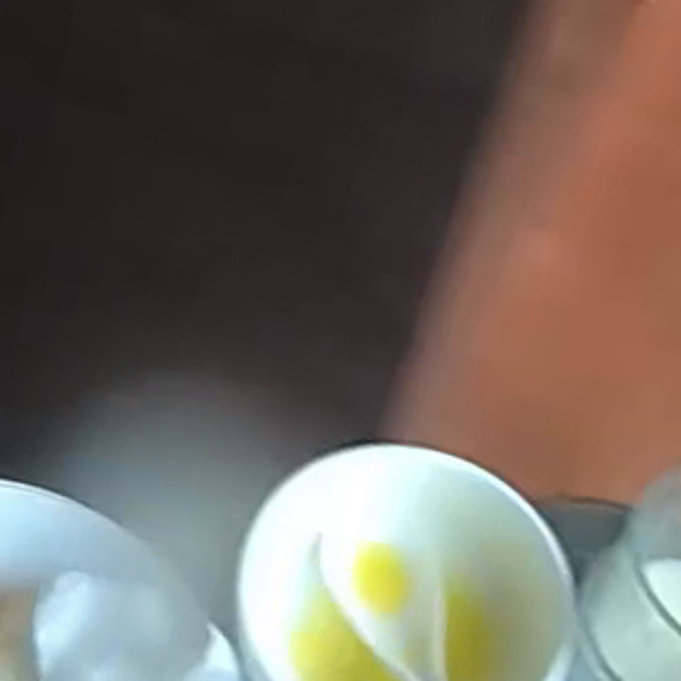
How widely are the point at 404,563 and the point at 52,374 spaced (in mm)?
487

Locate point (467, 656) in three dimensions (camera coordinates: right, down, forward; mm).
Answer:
(48, 119, 479)

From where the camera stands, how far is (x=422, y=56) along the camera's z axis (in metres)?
0.90

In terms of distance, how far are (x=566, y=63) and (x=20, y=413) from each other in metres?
0.72

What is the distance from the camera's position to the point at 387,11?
886 millimetres

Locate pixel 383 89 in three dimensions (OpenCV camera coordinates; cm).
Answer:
(3.0, -17.6, 90.9)

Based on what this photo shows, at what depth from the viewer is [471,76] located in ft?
3.08

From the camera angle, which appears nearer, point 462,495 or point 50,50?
point 462,495

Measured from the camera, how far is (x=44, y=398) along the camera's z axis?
90.7 cm

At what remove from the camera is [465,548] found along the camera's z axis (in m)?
0.48

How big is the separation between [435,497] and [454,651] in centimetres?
5.9

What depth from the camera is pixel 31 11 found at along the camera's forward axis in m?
0.83

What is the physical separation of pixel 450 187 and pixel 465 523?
57.1cm

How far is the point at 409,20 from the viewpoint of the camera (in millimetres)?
888

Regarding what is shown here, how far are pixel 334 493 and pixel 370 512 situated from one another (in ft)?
0.05

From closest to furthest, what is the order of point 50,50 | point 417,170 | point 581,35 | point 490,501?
1. point 490,501
2. point 50,50
3. point 417,170
4. point 581,35

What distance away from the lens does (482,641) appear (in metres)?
0.48

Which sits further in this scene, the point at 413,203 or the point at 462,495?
the point at 413,203

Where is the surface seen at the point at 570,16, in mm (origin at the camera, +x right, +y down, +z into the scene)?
(226, -318, 1285)

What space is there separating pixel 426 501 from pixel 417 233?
547 millimetres

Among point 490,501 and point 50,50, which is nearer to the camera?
point 490,501

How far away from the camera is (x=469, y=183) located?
105.5 cm

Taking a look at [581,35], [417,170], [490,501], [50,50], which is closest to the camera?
[490,501]
